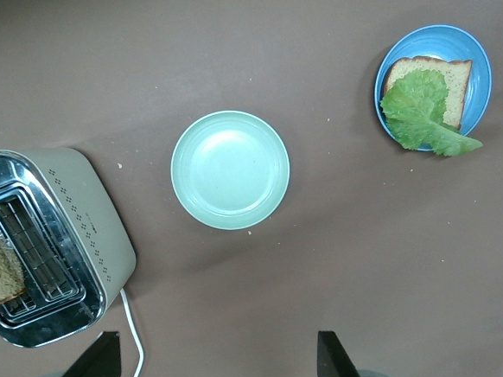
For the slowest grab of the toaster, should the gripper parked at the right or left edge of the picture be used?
right
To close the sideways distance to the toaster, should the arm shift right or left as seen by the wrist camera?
left
